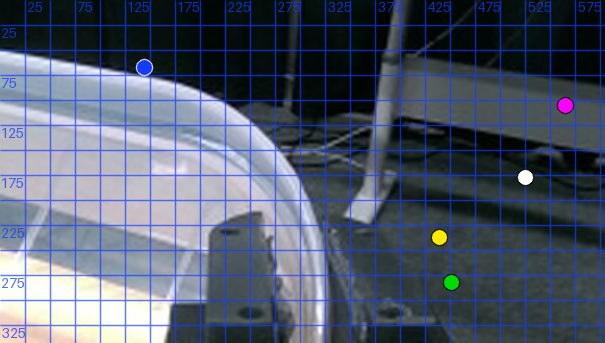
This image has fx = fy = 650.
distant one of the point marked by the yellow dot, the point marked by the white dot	The point marked by the white dot.
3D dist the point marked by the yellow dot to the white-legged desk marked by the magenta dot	0.40 m.
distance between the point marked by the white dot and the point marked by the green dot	0.55 m.
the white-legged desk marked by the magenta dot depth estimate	1.49 m.
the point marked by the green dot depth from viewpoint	1.44 m.
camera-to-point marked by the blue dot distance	1.58 m.
